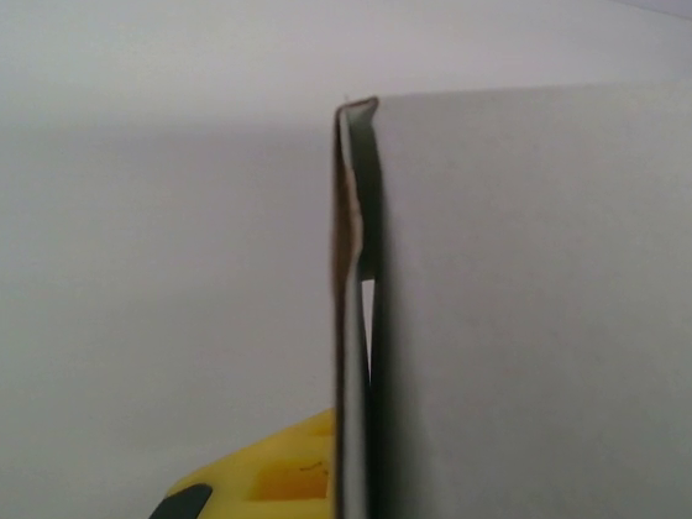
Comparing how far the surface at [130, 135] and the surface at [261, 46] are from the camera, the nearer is the surface at [130, 135].
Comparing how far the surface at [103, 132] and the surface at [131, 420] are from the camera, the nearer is the surface at [131, 420].
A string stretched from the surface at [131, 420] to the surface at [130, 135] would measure 131mm.
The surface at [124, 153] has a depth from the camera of 223mm.
